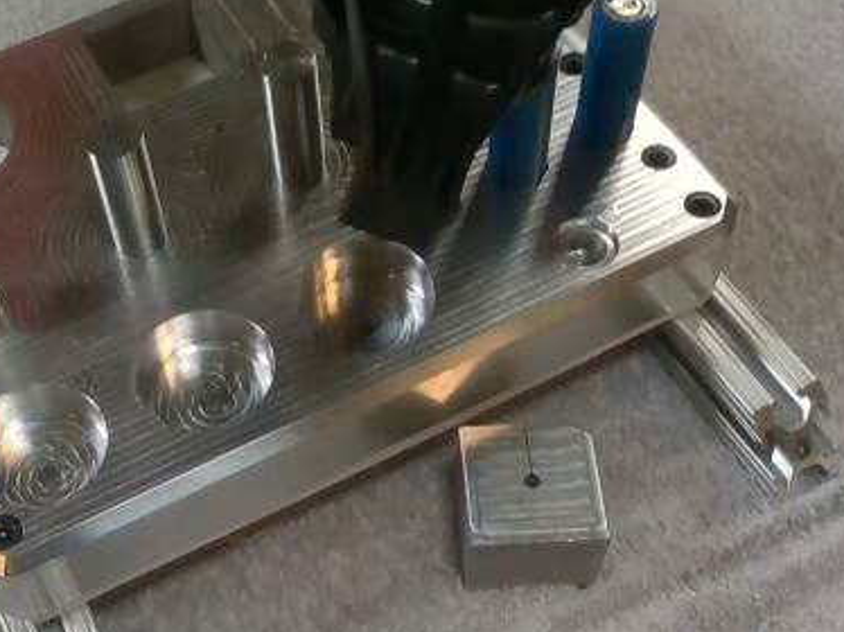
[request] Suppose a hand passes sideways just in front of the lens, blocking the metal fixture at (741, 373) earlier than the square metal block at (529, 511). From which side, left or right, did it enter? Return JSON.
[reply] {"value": "right"}
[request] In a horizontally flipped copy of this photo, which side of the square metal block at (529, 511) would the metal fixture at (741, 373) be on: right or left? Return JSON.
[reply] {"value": "left"}
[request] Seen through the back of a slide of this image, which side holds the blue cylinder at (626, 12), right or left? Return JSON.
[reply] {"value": "left"}
